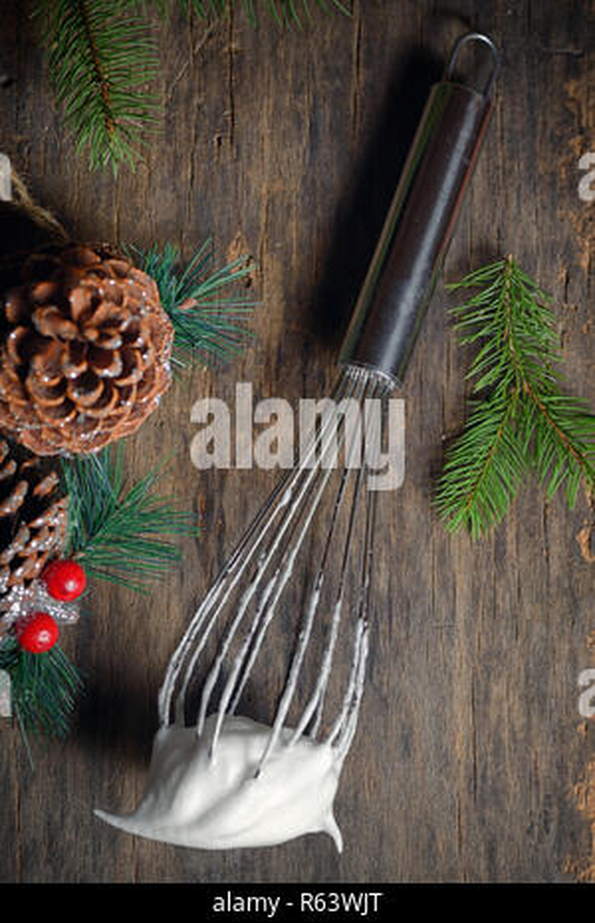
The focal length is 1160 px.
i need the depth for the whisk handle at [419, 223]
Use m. 0.371 metres.
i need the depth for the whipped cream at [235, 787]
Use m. 0.361 metres.
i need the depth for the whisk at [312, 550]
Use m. 0.405 metres.
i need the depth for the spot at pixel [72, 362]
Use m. 0.333 metres.
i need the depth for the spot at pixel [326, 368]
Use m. 0.404 metres.
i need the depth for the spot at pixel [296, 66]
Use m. 0.402 metres.
